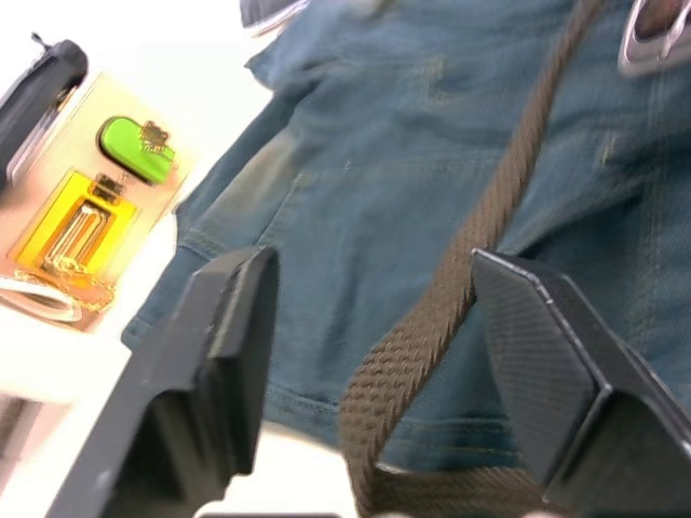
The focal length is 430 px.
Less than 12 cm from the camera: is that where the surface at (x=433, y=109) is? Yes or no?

No

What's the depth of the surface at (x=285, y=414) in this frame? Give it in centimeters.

The camera is 22.0 cm from the surface at (x=285, y=414).

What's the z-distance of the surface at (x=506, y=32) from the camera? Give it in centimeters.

Estimated at 25.4 cm.

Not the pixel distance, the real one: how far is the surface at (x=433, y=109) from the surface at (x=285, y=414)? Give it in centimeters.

Best guess: 20.2 cm.

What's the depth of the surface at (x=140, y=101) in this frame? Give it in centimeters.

46.5 cm, roughly.

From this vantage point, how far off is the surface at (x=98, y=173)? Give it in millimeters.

Looks like 443 mm.

